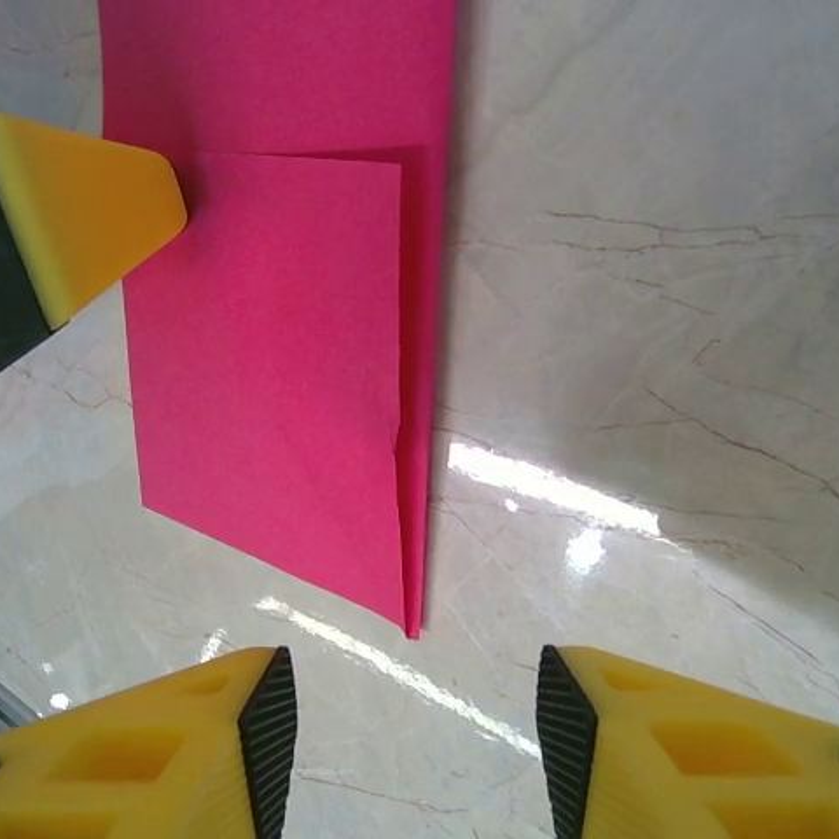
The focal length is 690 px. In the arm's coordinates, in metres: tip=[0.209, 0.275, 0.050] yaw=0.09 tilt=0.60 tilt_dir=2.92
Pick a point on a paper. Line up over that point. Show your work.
Paper: at (345, 79)
Where the gripper would land: (536, 558)
Offset right in the picture ≈ -0.038 m
Offset up in the picture ≈ 0.084 m
Picture right, in the arm's axes = (cos(yaw), sin(yaw)) = (cos(0.09), sin(0.09)) = (0.996, 0.090)
Picture up, in the arm's axes = (-sin(yaw), cos(yaw)) = (-0.090, 0.996)
Move = offset right × picture right + offset up × picture up = -0.038 × (0.996, 0.090) + 0.084 × (-0.090, 0.996) = (-0.045, 0.080) m
Target = tip + move = (0.209, 0.275) + (-0.045, 0.080) = (0.164, 0.355) m
Distance to move = √((-0.045)² + 0.080²) = 0.092 m
Lined up already (within 0.02 m)? 0.092 ≥ 0.02, so no
